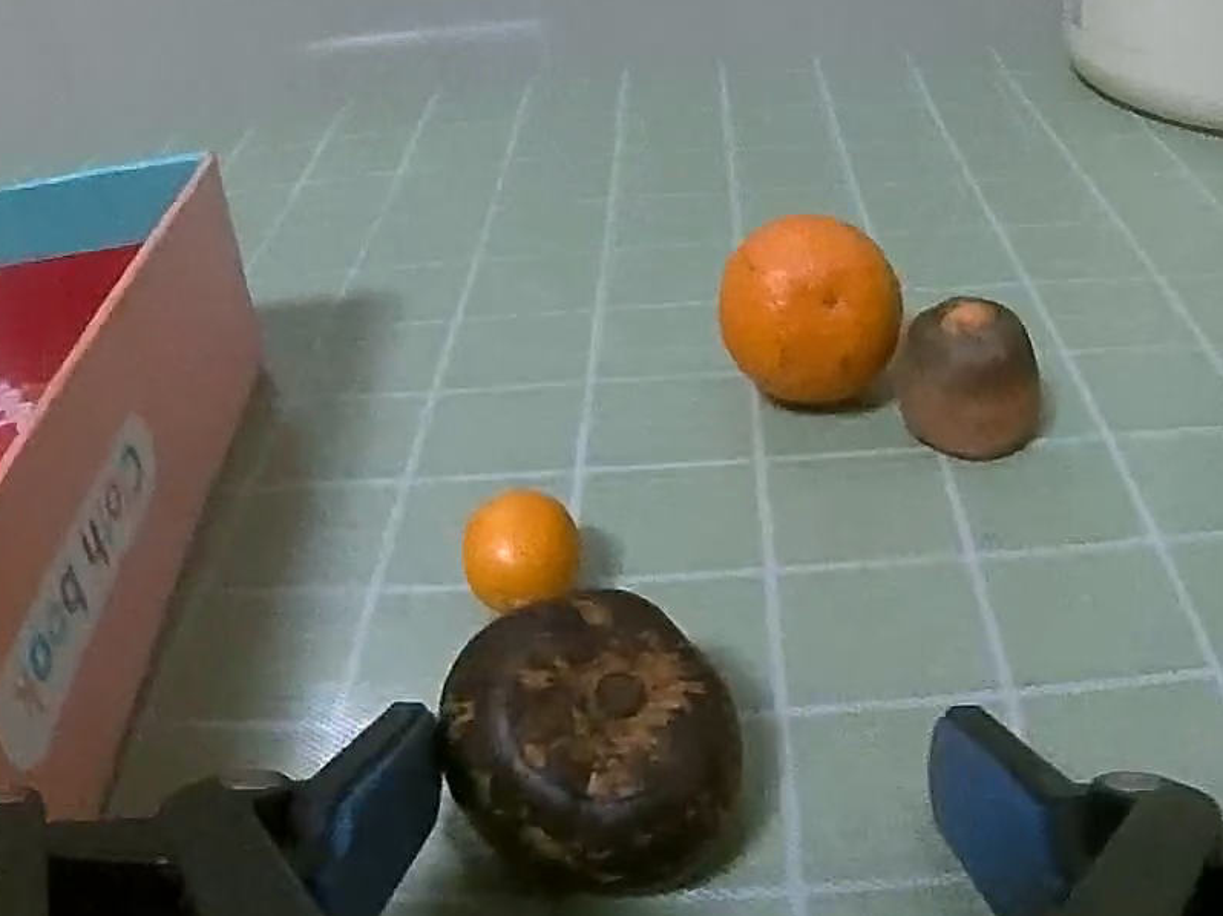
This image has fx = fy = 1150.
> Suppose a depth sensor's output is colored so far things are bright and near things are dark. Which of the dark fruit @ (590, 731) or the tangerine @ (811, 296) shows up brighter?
the tangerine
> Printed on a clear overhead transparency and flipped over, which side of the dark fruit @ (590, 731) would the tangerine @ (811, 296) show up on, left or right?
left
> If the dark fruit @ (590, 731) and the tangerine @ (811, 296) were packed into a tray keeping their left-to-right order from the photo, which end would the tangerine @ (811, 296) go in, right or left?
right
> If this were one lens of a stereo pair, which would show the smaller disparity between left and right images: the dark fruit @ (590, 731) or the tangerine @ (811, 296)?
the tangerine
